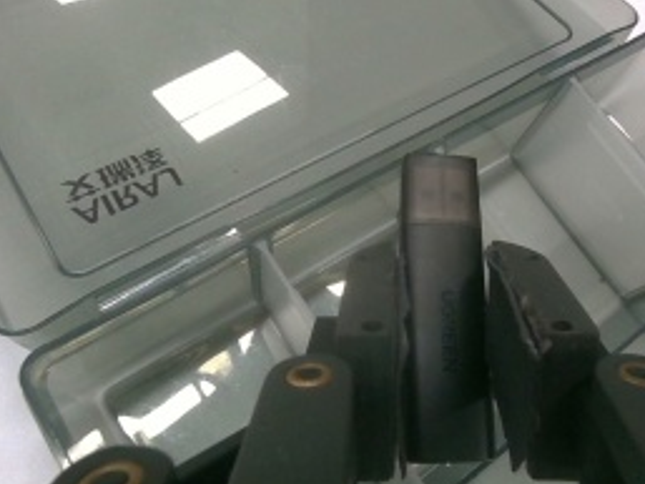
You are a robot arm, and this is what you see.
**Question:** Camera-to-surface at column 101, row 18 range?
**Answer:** 18.2 cm

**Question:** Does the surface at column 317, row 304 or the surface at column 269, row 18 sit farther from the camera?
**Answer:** The surface at column 269, row 18

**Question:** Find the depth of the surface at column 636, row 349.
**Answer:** 15.7 cm

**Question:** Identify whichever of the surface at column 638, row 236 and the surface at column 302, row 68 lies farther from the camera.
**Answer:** The surface at column 302, row 68

